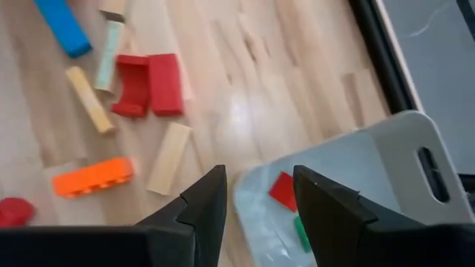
[request] Up or down in the image to point at the red block seen at (164, 70)?
[reply] up
[request] Do you need to move left to be aligned with the blue block seen at (61, 24)? Reply YES or NO.
[reply] YES
[request] How much lateral travel brings the tool tip in line with the red block seen at (164, 70)?
[reply] left: 9.2 cm
[request] Gripper vs the blue block seen at (61, 24) in the camera picture: move up or move down to point straight at it?
[reply] up
[request] how far till the fingertips are even with the blue block seen at (61, 24)
[reply] 19.0 cm
[request] Approach-axis distance from fingertips to the red block seen at (164, 70), please.
[reply] 16.5 cm
